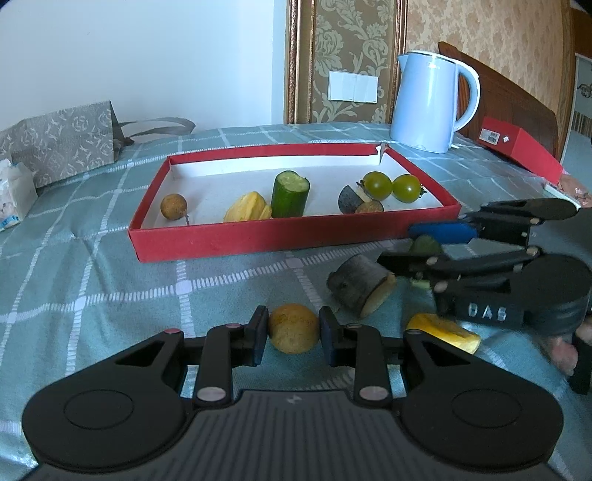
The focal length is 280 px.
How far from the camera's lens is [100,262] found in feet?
0.670

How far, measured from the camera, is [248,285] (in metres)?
0.200

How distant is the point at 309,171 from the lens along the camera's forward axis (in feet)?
1.206

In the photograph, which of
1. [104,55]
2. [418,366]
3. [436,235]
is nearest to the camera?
[418,366]

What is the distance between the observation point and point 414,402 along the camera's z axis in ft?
0.179

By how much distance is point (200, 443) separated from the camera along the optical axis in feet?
0.144

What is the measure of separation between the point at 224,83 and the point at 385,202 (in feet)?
2.008

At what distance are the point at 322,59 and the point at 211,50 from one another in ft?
1.001

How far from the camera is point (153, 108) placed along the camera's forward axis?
2.031ft

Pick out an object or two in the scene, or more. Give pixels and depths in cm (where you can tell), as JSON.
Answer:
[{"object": "yellow slice", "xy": [441, 332]}, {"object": "teal checked cloth", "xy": [93, 281], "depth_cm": 18.5}, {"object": "pale blue kettle", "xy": [429, 101], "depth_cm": 49.6}, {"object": "small round yellow-brown fruit", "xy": [294, 327], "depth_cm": 13.3}]

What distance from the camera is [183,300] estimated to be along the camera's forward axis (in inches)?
7.24

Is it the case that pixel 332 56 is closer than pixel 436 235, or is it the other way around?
pixel 436 235

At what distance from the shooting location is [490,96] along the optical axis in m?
0.875

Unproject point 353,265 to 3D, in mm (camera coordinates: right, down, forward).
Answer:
(38, 12, 174)

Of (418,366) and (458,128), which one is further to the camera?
(458,128)

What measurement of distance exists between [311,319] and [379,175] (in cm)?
21.6

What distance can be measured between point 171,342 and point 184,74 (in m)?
0.762

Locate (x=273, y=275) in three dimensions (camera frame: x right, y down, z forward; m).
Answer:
(-0.015, 0.022, 0.209)
